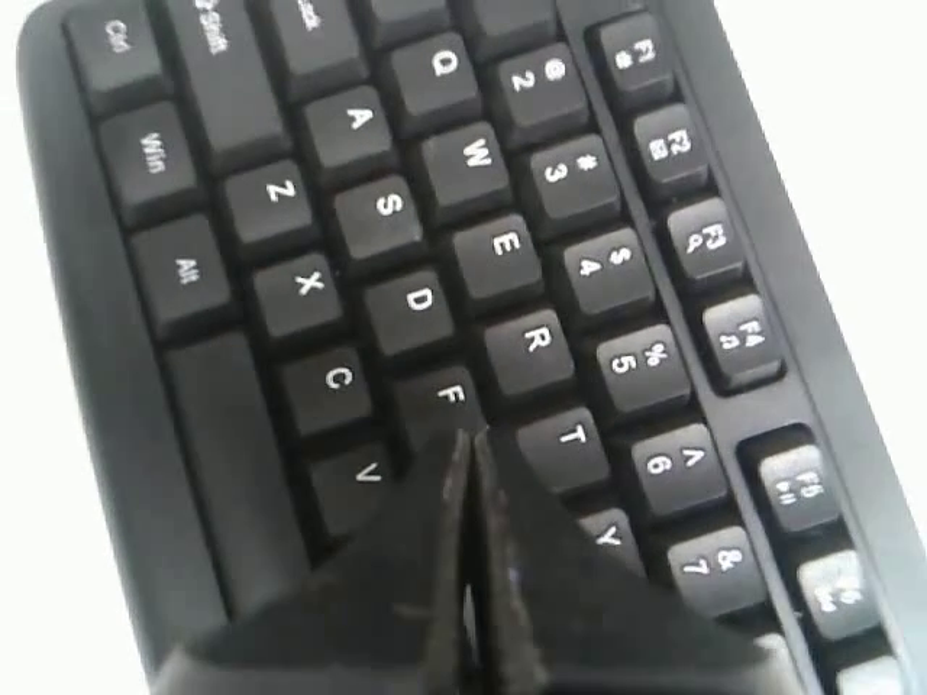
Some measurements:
how far the keyboard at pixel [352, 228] from gripper fingers Measured at the fingertips, my distance to the keyboard is 5.7 cm.
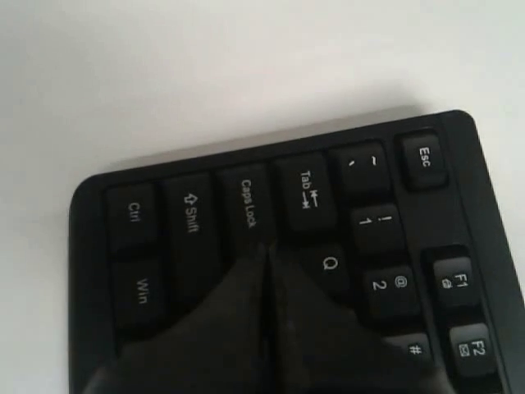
how far the keyboard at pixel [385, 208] from gripper fingers Measured at the fingertips, my distance to the keyboard is 4.5 cm.
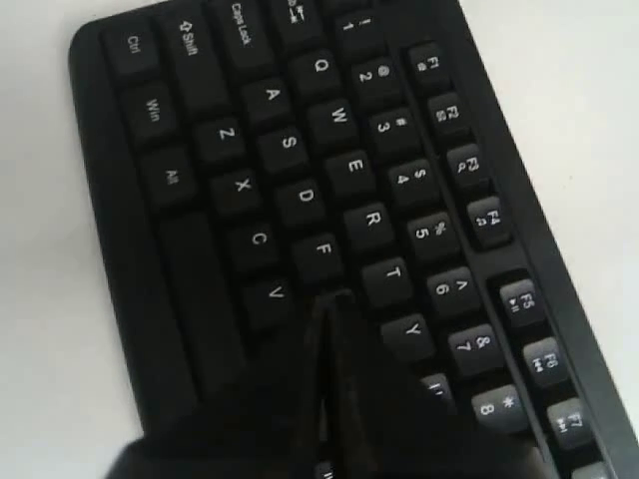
how far the keyboard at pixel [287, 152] from gripper fingers Measured at the fingertips, my distance to the keyboard is 7.1 cm.
